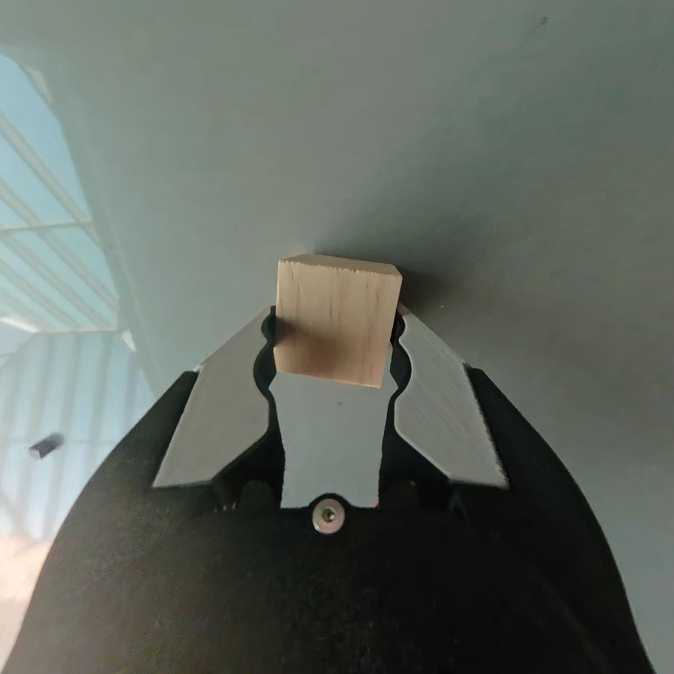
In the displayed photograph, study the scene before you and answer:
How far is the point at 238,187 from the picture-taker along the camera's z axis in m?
0.156

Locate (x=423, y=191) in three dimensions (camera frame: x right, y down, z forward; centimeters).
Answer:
(4.4, -7.5, 14.6)

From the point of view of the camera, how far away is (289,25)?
129 millimetres

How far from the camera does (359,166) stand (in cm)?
14.6

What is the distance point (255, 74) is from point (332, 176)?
2.27 inches

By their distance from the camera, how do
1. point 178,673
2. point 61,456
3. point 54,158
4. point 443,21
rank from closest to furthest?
point 178,673, point 443,21, point 54,158, point 61,456

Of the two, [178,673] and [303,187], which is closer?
[178,673]

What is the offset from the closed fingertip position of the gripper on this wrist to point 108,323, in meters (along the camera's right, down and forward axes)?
(-0.158, 0.005, 0.044)

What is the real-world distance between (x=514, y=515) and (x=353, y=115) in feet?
0.551

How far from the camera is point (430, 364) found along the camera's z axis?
0.313ft

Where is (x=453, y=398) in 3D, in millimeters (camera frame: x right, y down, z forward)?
(34, 18, 82)

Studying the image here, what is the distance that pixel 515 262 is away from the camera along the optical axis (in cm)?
15.2

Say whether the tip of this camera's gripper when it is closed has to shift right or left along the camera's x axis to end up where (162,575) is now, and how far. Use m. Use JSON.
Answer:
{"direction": "left", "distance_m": 0.028}

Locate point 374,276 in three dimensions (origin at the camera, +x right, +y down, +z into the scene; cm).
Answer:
(1.5, -2.4, 11.2)

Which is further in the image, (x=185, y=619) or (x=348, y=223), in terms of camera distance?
(x=348, y=223)

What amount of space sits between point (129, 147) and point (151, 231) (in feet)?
0.143

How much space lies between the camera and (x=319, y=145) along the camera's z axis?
14.5 cm

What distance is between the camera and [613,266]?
14.7 cm

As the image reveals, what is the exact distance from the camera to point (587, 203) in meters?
0.139

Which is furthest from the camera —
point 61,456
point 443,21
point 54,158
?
point 61,456

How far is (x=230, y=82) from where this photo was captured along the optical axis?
14.0 cm

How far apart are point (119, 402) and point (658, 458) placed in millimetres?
376

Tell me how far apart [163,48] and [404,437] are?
206 millimetres

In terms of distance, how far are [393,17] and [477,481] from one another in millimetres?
183

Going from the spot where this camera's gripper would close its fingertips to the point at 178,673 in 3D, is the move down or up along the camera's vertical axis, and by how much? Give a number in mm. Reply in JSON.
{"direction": "down", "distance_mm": 58}

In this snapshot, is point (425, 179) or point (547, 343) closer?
point (425, 179)

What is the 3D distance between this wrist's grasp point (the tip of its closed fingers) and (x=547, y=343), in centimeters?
12.5
